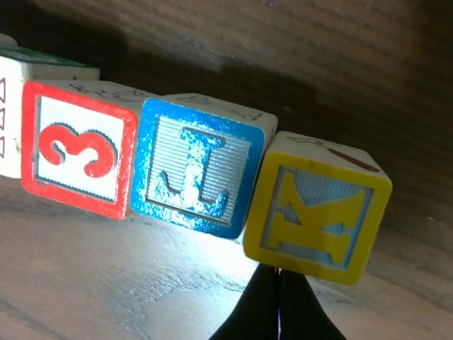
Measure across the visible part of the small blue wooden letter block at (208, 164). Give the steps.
Physical size ~ 2.7 cm
Endpoints: (138, 145), (254, 178)
Size in pixels = sqrt((254 - 138)**2 + (178 - 145)**2) = 121 px
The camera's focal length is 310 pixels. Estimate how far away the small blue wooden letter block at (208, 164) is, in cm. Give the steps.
Depth = focal length * physical size / size in pixels = 310 * 2.7 / 121 = 6.9 cm
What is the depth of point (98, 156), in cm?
7.2
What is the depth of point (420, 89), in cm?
9.0
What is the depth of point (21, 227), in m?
0.12
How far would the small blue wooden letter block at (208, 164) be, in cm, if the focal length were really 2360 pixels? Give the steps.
Depth = focal length * physical size / size in pixels = 2360 * 2.7 / 121 = 52.7 cm
